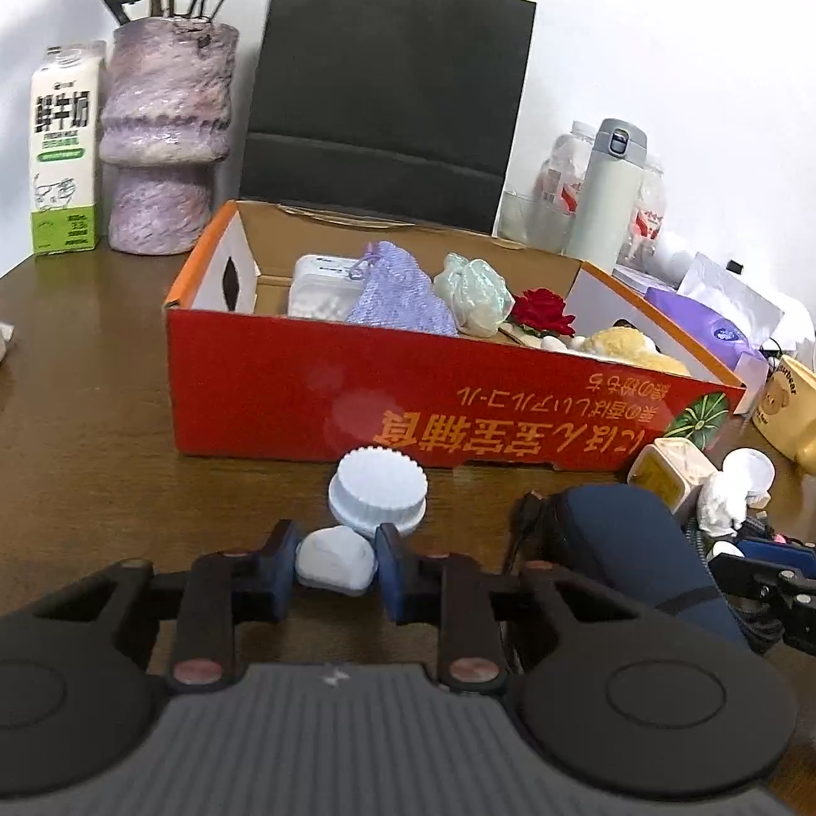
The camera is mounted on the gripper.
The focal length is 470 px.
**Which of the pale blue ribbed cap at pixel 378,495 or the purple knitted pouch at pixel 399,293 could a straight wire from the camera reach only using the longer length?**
the purple knitted pouch

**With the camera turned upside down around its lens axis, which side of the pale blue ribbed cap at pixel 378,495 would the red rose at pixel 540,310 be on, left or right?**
left

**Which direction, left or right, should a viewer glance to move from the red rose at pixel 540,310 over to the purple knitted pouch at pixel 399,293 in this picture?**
left

